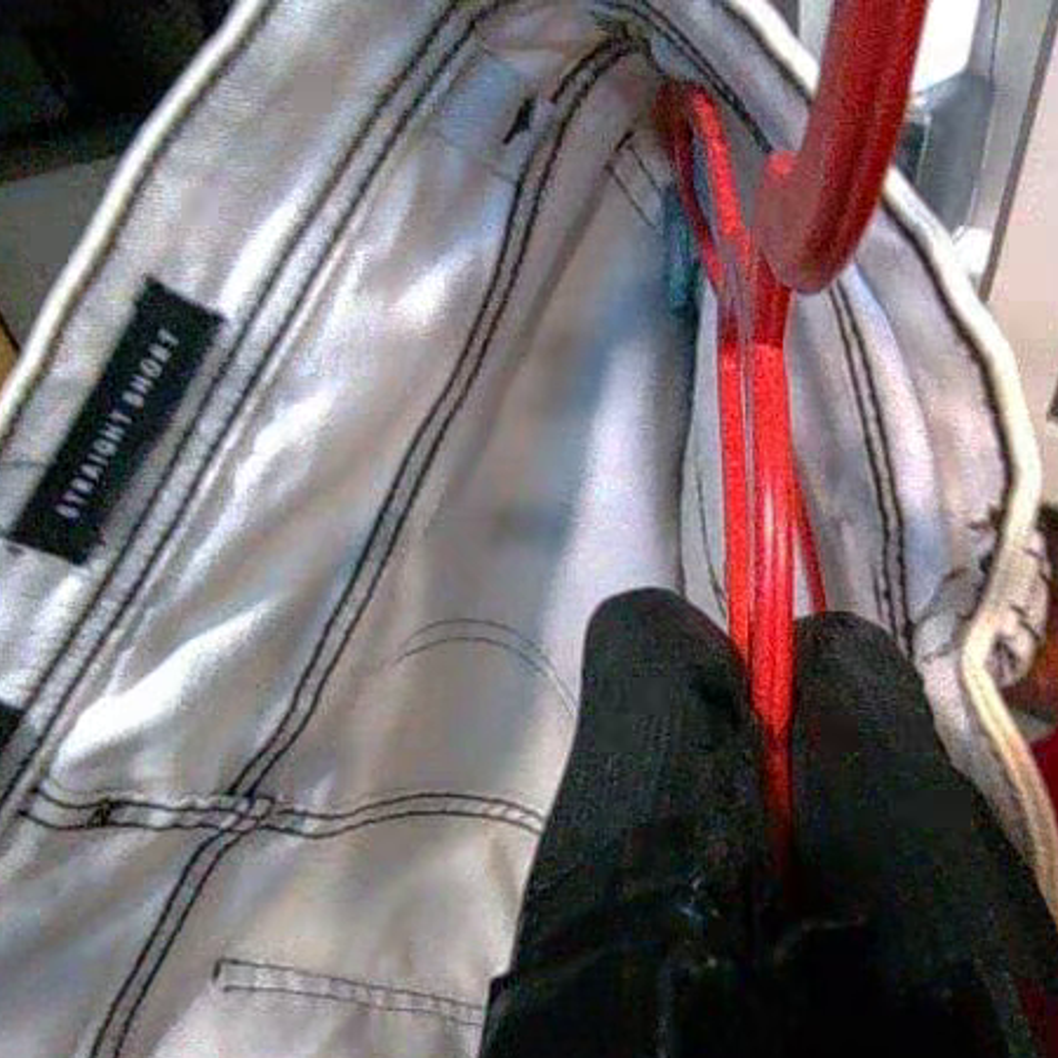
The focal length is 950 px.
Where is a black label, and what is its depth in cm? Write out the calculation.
Location: (123, 417)
Edges: (49, 551), (185, 301)
Apparent size = √((185 - 49)² + (551 - 301)²) = 285 px
Actual size ≈ 4.3 cm
Distance = focal length · actual size / apparent size = 950 · 4.3 / 285 = 14.3 cm
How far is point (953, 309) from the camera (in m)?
0.092
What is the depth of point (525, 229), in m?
0.165
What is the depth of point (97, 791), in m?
0.163
